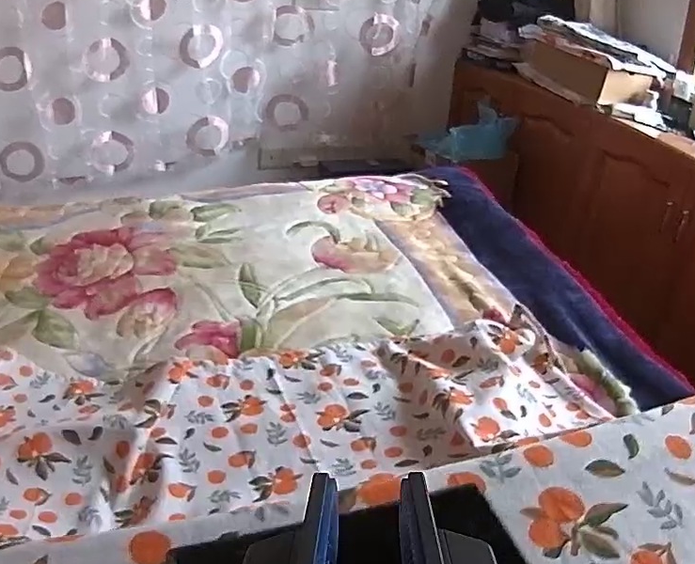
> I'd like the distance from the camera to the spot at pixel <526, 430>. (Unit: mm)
628
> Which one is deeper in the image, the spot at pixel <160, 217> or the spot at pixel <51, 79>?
spot at pixel <51, 79>
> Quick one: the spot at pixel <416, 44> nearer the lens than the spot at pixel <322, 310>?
No
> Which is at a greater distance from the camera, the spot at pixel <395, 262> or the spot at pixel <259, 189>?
spot at pixel <259, 189>
